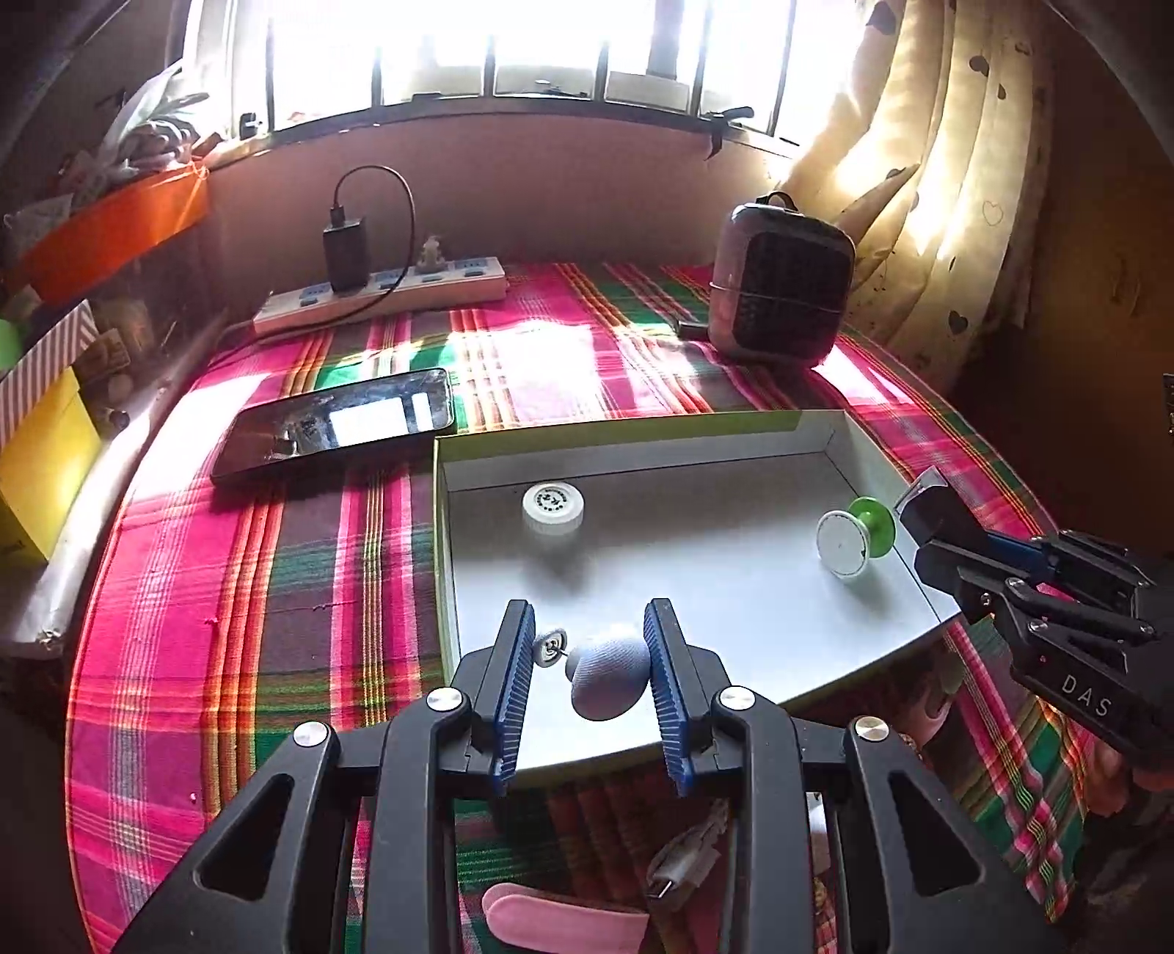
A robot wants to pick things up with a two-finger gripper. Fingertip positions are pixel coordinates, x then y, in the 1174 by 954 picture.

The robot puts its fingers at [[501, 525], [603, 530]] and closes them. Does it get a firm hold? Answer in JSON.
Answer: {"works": true}

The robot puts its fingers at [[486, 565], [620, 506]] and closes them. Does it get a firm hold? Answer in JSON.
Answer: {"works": true}

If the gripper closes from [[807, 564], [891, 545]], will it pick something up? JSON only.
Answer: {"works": true}

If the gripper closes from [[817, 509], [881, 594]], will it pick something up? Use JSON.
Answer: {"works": true}

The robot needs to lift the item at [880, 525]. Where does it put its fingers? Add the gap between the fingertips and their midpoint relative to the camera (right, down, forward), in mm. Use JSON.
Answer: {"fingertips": [[806, 512], [889, 583]], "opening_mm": 61, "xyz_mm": [138, 26, 210]}

